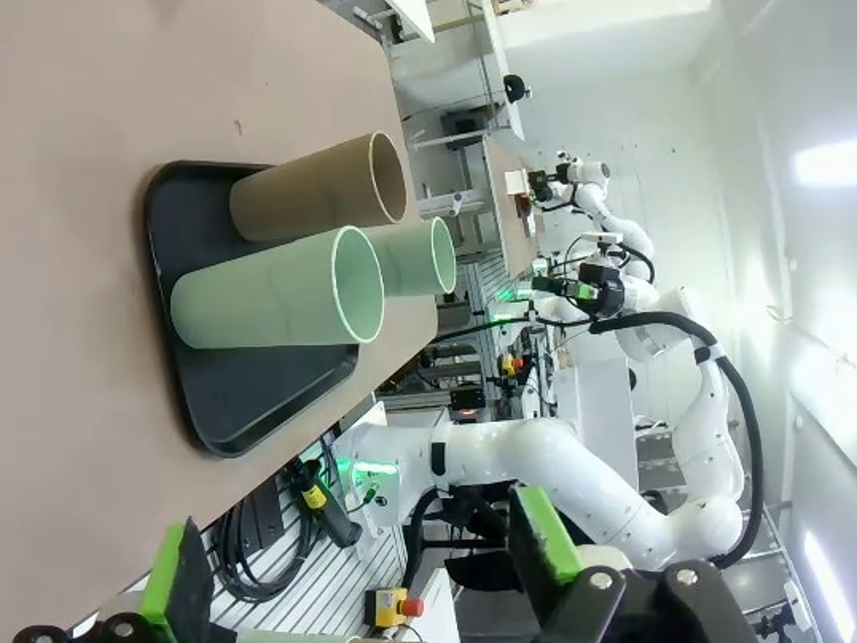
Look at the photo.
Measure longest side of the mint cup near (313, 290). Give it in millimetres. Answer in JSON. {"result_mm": 171}
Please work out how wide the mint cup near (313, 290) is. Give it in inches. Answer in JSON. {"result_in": 2.8}
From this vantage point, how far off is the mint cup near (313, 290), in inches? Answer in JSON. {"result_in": 15.3}
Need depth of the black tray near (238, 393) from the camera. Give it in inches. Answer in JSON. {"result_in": 20.6}
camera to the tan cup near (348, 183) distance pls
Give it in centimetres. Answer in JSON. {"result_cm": 48.3}
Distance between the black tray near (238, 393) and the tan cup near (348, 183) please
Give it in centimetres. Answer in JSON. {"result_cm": 21.7}
